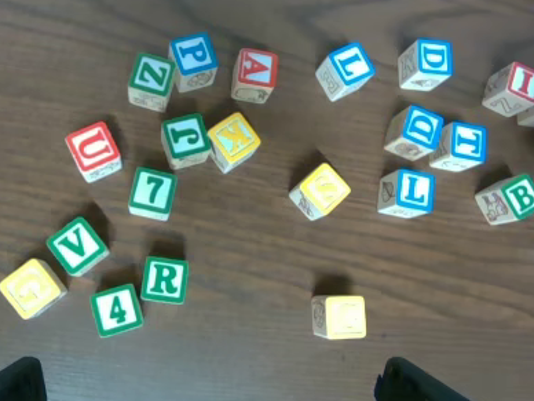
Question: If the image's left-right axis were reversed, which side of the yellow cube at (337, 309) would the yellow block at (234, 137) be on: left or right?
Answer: right

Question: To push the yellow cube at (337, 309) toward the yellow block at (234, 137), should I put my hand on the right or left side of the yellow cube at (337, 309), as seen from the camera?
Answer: right

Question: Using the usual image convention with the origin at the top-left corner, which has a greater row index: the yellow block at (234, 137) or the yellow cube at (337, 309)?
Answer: the yellow cube

